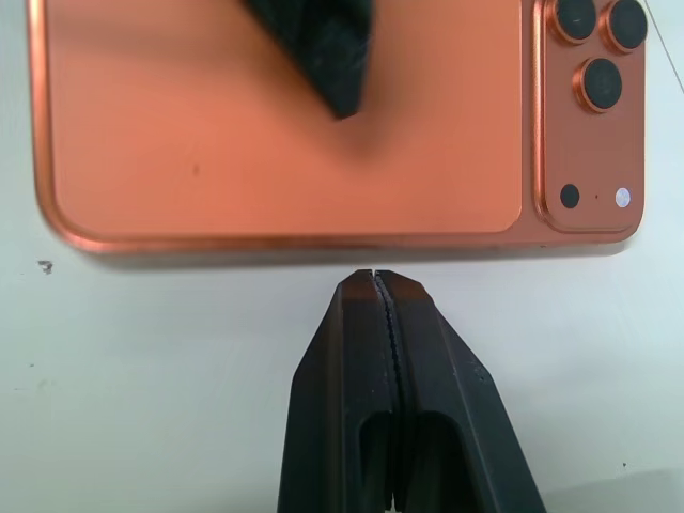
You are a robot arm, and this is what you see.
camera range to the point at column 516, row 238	13.9cm
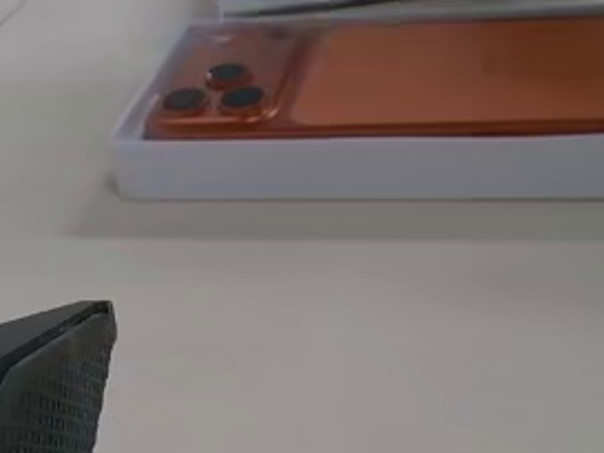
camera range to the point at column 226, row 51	31.5cm
